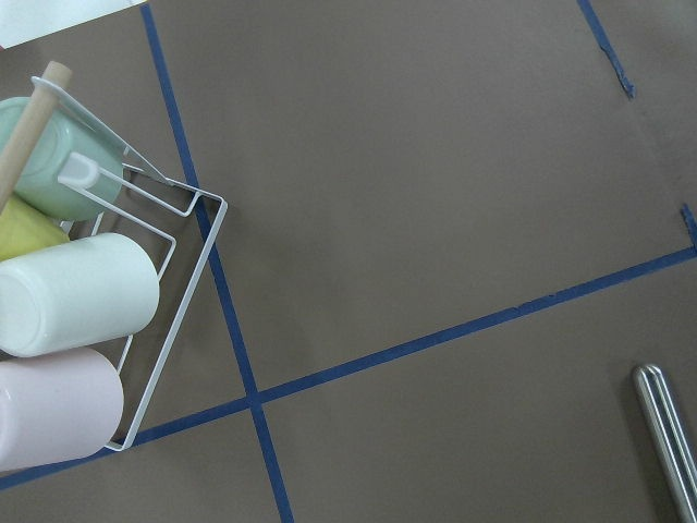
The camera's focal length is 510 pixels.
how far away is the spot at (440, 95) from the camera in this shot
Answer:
46.6cm
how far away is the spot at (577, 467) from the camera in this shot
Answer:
40.2cm
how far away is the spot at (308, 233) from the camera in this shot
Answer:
44.9cm
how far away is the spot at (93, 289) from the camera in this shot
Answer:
31.2cm
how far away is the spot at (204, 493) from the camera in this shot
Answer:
41.4cm
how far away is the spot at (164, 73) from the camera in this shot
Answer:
48.5cm
